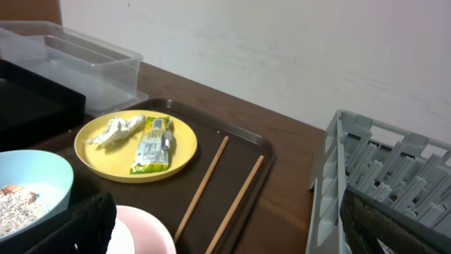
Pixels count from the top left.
Operator: How far forward, along the gripper's axis, is the yellow plate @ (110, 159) from the tips of the jaws? Tell me briefly.
Robot: Estimated 21.6cm.
Operator: What's the camera's distance to the light-blue bowl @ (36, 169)? Tell me briefly.
Robot: Roughly 27.1cm from the viewpoint.
Operator: Sideways adjustment for the light-blue bowl? Tell me briefly.
Robot: Just about 22.4cm to the left.
Operator: What lateral offset separates the yellow plate from the gripper's fingertips? Tell me briefly.
Robot: Best guess: 17.1cm to the left.
